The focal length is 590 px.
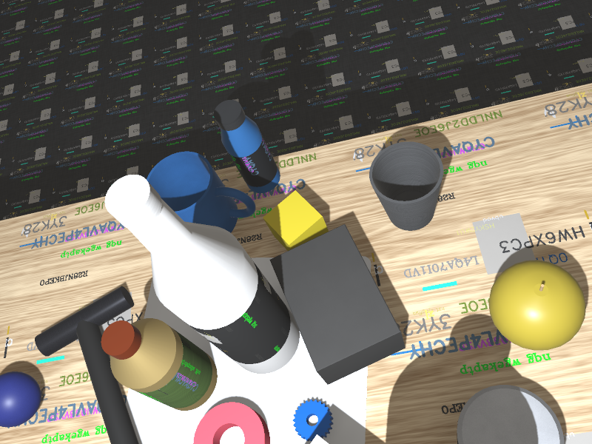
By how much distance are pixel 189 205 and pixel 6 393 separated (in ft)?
0.923

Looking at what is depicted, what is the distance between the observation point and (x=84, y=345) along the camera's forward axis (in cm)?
63.5

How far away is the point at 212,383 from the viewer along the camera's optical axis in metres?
0.597

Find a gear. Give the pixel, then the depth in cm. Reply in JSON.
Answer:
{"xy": [305, 415], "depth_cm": 56.1}

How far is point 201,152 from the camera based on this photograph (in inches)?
75.94

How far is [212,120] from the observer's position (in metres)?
1.981

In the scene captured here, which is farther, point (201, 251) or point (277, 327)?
point (277, 327)

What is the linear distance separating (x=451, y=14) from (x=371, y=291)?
1.650 meters

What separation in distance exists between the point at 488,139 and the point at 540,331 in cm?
25.1

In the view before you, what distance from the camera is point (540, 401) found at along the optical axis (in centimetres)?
49.6

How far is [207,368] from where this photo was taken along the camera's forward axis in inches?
23.05

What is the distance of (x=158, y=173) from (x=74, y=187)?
1.462 metres

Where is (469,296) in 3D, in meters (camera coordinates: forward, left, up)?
(0.586, -0.174, -0.074)

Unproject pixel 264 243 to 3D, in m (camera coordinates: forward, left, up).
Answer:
(0.670, 0.036, -0.024)

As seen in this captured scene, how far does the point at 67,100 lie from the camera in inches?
86.60

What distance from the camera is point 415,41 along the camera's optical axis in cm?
193.3

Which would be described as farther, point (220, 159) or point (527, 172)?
point (220, 159)

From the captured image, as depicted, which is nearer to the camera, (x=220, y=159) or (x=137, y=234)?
(x=137, y=234)

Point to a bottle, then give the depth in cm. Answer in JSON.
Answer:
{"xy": [160, 363], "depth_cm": 50.7}
